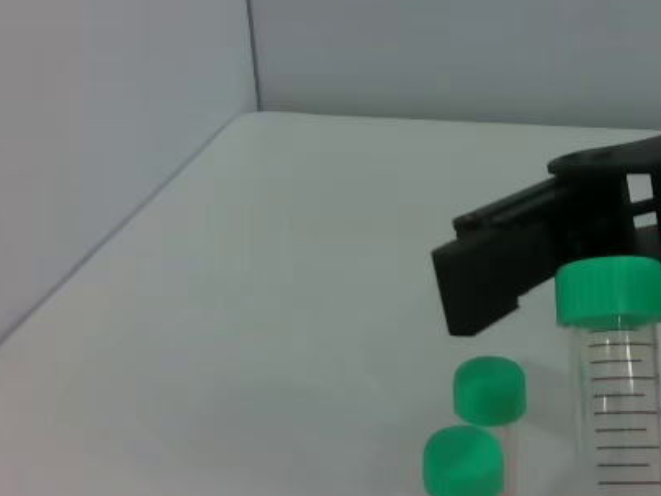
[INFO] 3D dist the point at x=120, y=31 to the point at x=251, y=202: 135 millimetres.
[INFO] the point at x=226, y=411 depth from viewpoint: 469 millimetres.
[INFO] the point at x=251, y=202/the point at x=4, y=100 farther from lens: The point at x=251, y=202.
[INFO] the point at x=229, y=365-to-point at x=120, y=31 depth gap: 111 millimetres.
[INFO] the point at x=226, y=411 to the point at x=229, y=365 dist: 37 millimetres.
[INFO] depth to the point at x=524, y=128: 770 millimetres.
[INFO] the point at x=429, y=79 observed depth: 788 millimetres.
